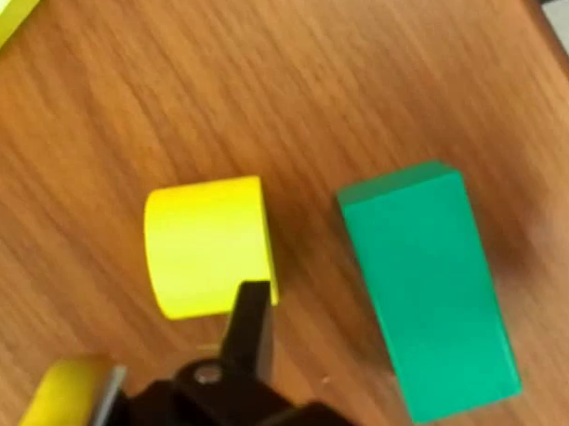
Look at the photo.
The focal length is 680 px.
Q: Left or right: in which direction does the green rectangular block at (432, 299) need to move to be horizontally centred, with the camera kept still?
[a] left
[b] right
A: a
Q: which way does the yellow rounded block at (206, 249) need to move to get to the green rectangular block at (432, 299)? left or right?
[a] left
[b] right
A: b
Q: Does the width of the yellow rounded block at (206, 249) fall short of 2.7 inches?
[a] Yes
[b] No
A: a
